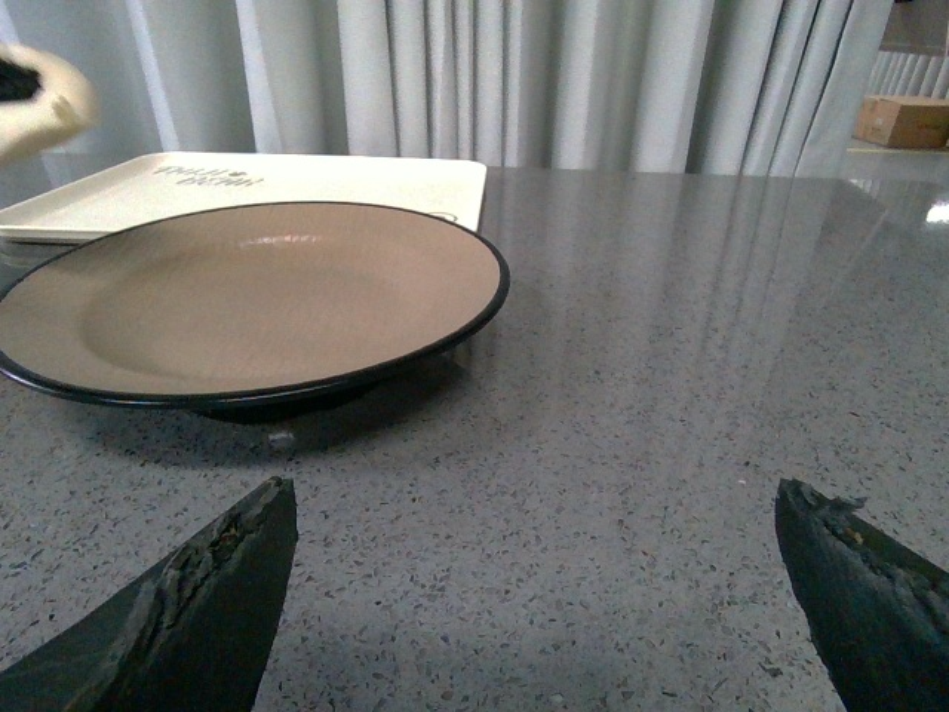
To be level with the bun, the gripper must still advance 22.8cm.
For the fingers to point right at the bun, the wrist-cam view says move up.
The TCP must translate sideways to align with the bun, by 21.7cm to the left.
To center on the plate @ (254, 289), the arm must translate left.
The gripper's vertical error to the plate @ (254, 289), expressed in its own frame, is 5.8cm down.
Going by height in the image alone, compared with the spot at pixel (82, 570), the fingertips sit higher.
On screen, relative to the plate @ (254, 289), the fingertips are lower.
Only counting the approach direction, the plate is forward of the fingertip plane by 22.6cm.
